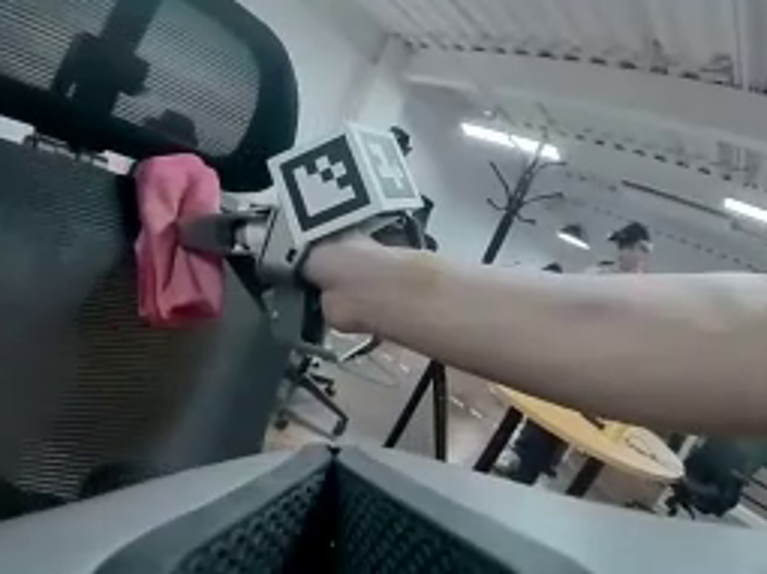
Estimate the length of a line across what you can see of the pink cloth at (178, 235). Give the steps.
True span ≈ 13.9 cm
Edges: (173, 158), (184, 323)
Span in pixels = √((184 - 173)² + (323 - 158)²) = 165 px
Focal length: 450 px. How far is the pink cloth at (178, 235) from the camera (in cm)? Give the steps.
Distance from the camera = focal length × true span / span in pixels = 450 × 13.9 / 165 = 37.9 cm
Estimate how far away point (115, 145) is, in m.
0.347
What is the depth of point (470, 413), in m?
3.074
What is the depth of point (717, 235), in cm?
382.6
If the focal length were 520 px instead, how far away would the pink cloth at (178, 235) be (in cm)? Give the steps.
Distance from the camera = focal length × true span / span in pixels = 520 × 13.9 / 165 = 43.8 cm
